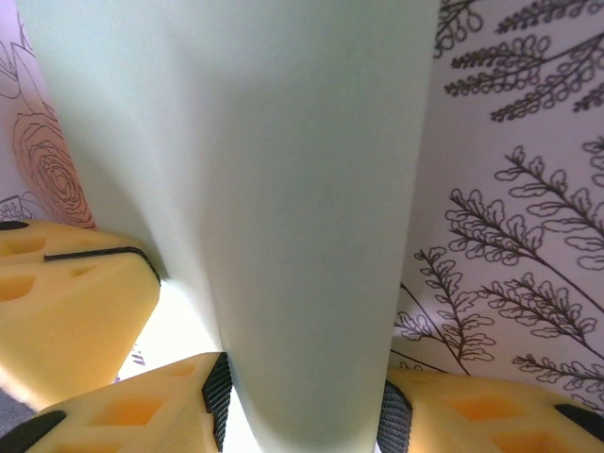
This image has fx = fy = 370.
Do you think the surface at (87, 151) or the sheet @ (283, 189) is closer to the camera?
the sheet @ (283, 189)
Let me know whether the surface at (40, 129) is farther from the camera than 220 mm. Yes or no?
no
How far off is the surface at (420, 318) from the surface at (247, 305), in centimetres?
3.7 cm
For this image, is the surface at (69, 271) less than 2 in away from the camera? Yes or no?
no
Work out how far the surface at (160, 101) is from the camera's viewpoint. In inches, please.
2.8 in
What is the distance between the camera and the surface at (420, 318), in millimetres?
73 mm
